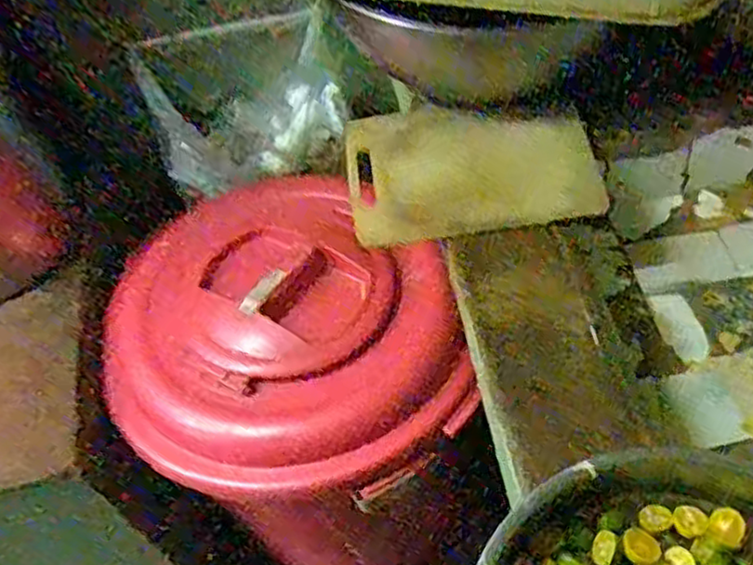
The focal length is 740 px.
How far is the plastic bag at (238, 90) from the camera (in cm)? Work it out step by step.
Endpoints: (154, 122), (337, 77)
Physical size ≈ 30.0 cm
Apparent size = √((337 - 154)² + (122 - 77)²) = 188 px
Distance from the camera = focal length · physical size / apparent size = 740 · 30.0 / 188 = 118.1 cm
